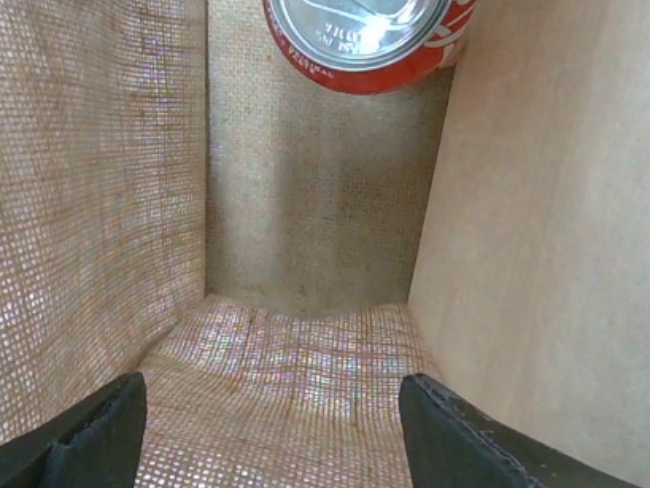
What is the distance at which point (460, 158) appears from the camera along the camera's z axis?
0.256m

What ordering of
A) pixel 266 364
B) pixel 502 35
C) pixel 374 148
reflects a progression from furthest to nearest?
pixel 374 148 → pixel 266 364 → pixel 502 35

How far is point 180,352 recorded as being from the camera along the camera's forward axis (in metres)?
0.256

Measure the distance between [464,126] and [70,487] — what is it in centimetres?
20.5

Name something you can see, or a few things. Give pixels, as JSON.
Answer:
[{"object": "bag", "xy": [0, 153]}]

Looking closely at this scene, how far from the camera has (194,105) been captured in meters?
0.301

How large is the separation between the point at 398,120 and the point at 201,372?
14.6cm

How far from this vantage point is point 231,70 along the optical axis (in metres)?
0.307

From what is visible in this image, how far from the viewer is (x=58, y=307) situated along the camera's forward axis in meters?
0.206

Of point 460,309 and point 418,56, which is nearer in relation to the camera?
point 418,56

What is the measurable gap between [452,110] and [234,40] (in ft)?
0.356

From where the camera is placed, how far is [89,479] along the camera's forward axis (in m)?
0.102

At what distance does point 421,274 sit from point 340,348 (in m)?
0.061

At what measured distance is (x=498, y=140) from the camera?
0.211 metres

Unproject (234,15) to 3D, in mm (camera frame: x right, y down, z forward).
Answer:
(-43, -107, 301)

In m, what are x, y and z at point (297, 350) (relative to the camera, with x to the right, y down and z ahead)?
(-0.011, 0.044, 0.253)

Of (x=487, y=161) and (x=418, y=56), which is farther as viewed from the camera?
(x=487, y=161)

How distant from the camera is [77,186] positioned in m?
0.221
